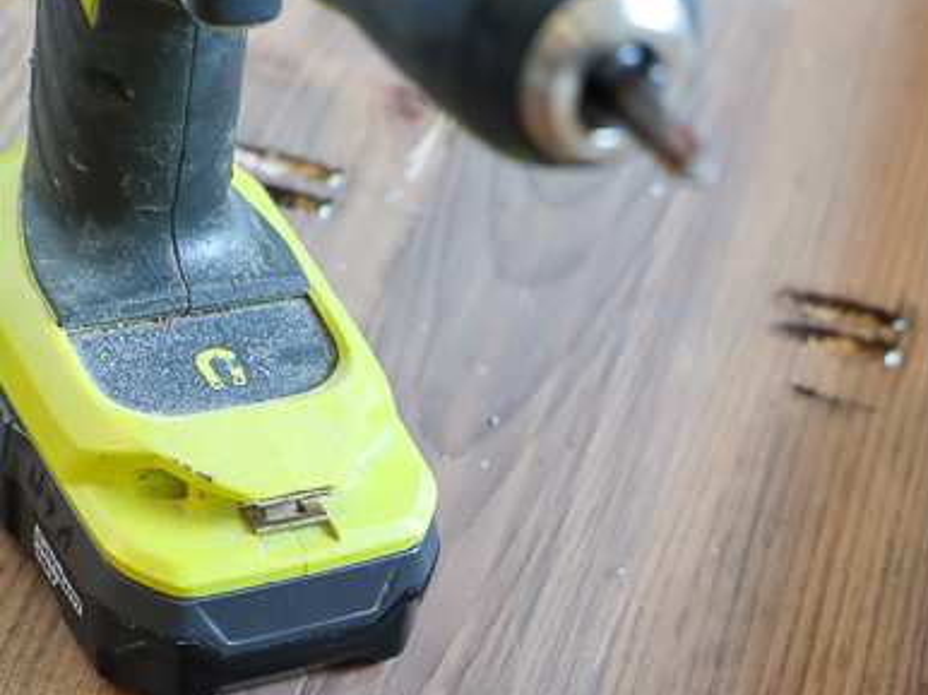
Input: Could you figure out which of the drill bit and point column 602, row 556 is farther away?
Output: Point column 602, row 556
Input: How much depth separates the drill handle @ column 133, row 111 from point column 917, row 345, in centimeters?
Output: 12.5cm
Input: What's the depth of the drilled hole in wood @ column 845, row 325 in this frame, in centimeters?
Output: 62.2cm
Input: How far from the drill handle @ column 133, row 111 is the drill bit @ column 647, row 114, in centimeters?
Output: 16.1cm
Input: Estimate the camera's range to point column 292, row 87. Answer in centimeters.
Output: 63.3cm
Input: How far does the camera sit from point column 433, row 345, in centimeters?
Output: 58.7cm
